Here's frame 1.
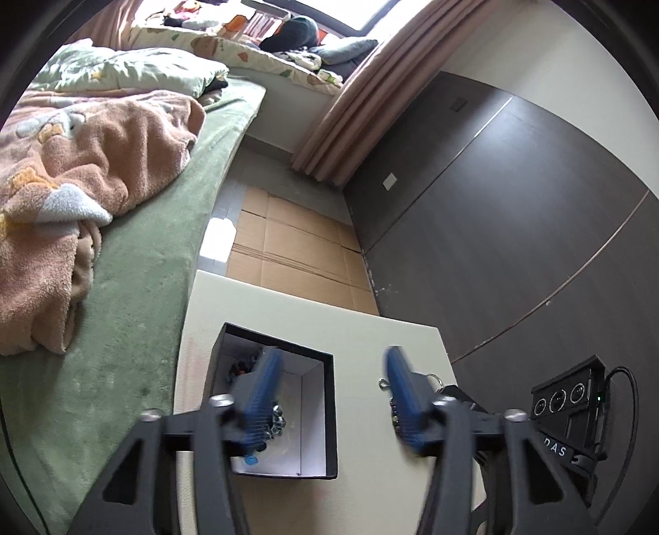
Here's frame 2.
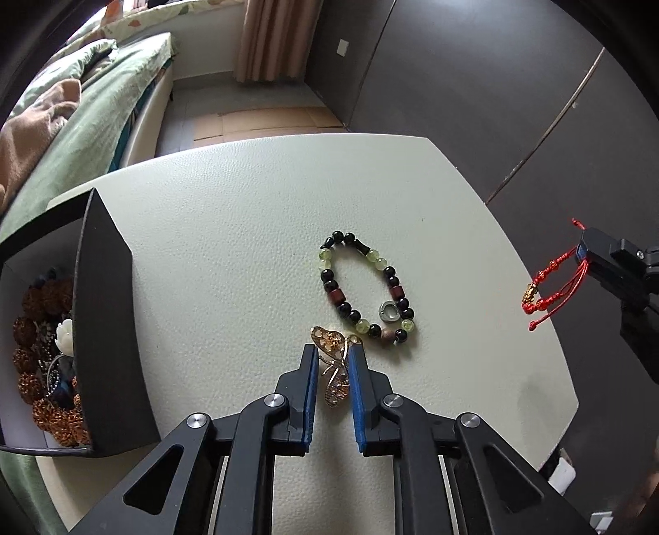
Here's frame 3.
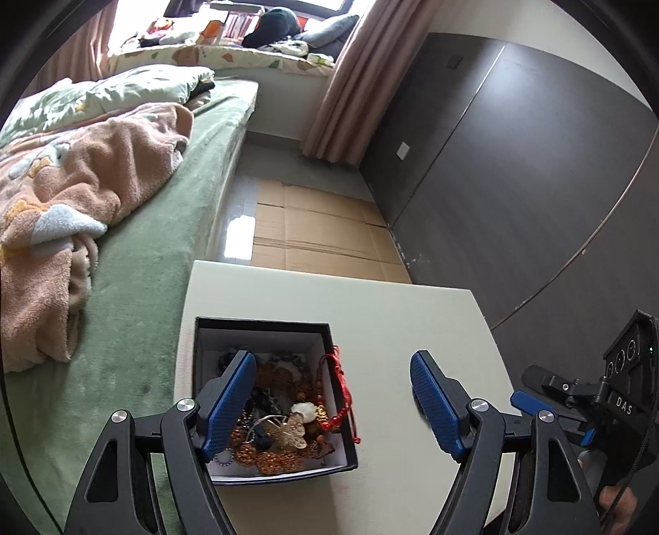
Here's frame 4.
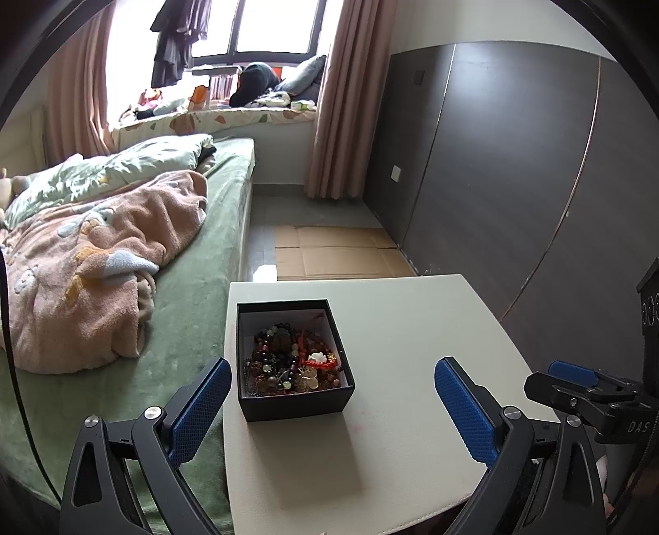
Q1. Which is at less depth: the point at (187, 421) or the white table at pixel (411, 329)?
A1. The point at (187, 421).

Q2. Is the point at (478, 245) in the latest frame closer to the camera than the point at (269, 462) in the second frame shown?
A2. Nope.

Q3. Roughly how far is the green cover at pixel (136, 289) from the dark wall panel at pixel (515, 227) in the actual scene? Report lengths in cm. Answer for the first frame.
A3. 95.3 centimetres.

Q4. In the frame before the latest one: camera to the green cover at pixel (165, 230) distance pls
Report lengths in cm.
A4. 26.3 centimetres.

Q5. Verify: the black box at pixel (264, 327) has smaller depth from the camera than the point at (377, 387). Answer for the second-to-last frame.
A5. Yep.

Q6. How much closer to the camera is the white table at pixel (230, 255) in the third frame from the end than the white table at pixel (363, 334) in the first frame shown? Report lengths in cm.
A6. 21.6 centimetres.

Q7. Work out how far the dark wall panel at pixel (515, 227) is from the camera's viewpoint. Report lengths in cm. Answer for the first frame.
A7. 66.4 centimetres.

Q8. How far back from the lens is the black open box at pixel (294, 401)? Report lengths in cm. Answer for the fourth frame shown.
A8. 20.6 centimetres.

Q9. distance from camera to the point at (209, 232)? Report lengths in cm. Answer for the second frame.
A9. 14.3 centimetres.

